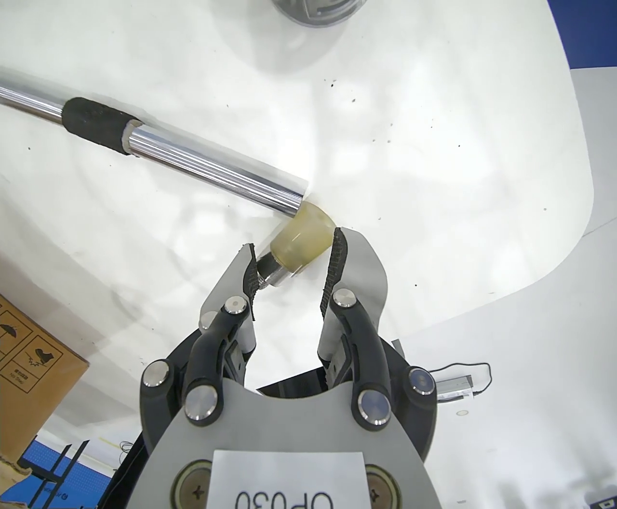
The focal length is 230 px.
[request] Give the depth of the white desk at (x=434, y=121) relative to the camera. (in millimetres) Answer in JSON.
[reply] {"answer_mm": 102}
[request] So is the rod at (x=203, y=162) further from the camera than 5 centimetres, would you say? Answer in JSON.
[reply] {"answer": true}
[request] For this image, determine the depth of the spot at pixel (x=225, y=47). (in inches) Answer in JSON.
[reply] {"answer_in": 3.8}
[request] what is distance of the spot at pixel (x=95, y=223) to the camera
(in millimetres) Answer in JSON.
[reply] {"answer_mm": 152}
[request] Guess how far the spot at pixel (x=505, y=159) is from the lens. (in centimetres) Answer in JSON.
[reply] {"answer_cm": 10.6}
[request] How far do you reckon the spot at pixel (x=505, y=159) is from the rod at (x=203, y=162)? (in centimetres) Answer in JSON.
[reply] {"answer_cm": 15.2}
